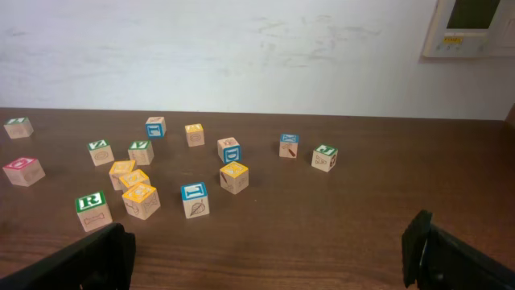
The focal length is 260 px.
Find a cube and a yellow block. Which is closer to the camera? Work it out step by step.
Cube: at (194, 192), depth: about 33.0 cm
Yellow block: at (233, 169), depth: about 37.2 cm
Depths: 33.0 < 37.2
Closer: cube
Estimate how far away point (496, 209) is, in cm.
35.4
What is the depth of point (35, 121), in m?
0.580
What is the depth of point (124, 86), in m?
0.612
